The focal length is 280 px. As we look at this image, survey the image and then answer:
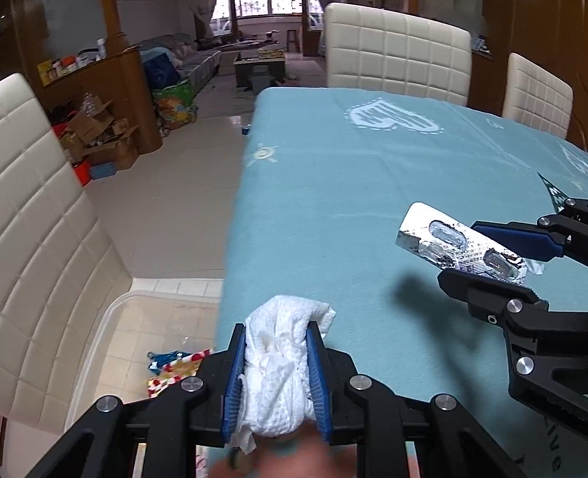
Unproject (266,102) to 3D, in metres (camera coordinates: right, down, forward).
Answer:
(-0.044, -0.239, 0.452)

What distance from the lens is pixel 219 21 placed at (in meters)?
4.273

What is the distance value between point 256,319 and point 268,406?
3.7cm

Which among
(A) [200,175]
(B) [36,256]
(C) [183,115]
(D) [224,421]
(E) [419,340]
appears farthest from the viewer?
(C) [183,115]

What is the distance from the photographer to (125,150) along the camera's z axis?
174.3 centimetres

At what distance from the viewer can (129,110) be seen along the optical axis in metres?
1.695

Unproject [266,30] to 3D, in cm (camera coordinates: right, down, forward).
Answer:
(-48.0, -426.8, 459.8)

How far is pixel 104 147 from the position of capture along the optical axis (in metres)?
1.639

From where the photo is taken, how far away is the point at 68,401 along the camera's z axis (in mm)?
295

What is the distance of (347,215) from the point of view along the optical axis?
23.6cm

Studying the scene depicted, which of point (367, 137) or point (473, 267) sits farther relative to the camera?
point (367, 137)

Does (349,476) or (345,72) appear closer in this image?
(349,476)

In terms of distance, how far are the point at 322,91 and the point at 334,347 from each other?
1.619ft

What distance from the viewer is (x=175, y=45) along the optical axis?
350.0 cm

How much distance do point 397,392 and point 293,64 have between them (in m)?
4.991

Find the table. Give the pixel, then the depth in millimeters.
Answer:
(367, 186), 266 millimeters

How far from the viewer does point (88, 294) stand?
15.71 inches

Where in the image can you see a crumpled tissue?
(277,382)

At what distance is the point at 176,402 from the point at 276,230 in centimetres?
16.8
